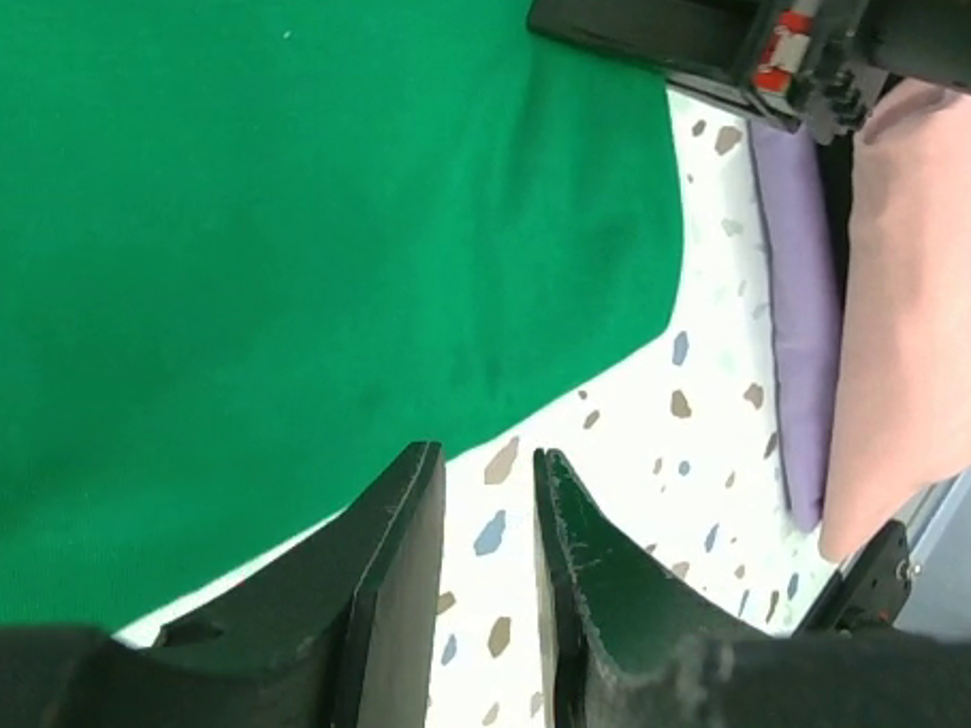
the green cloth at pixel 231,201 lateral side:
left
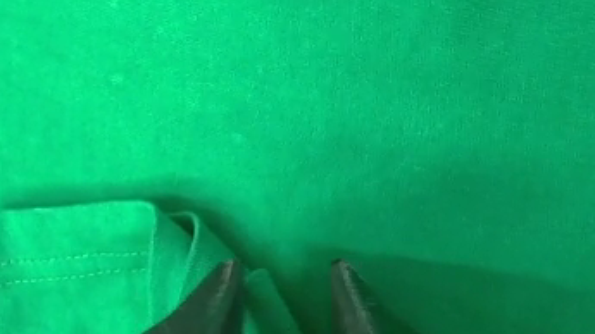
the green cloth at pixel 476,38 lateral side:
right
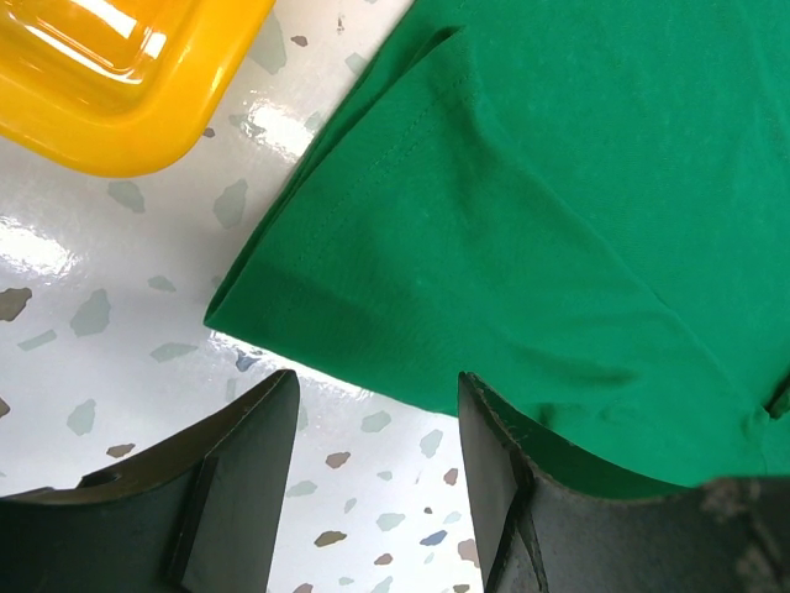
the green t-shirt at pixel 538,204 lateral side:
right
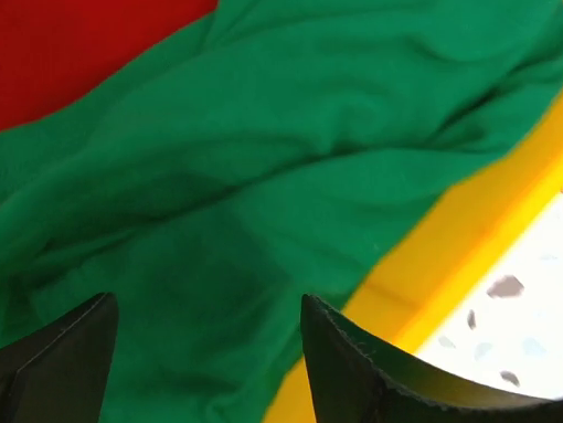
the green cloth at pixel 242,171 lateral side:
right
